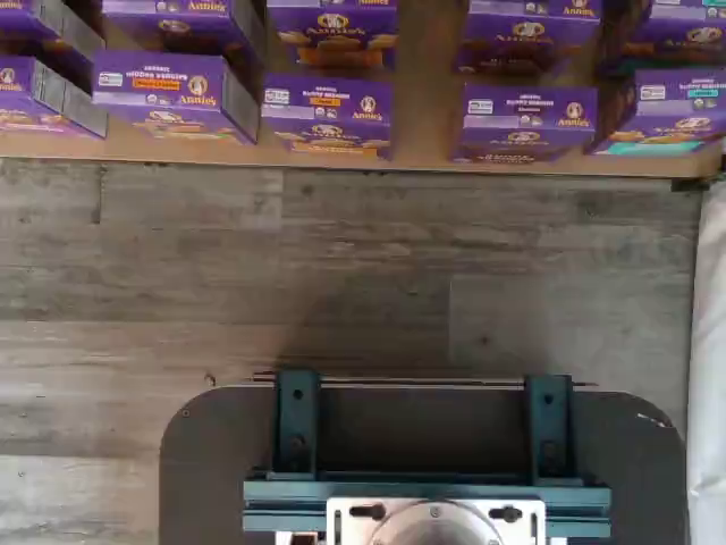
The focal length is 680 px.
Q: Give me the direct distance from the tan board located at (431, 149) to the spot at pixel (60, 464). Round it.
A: About 71 centimeters.
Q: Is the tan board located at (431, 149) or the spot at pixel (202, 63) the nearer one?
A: The spot at pixel (202, 63).
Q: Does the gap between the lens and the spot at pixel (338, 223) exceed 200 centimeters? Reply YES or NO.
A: NO.
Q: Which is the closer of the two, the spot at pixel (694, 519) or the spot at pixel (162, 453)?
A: The spot at pixel (162, 453).
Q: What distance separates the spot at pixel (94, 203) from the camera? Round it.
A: About 102 centimeters.
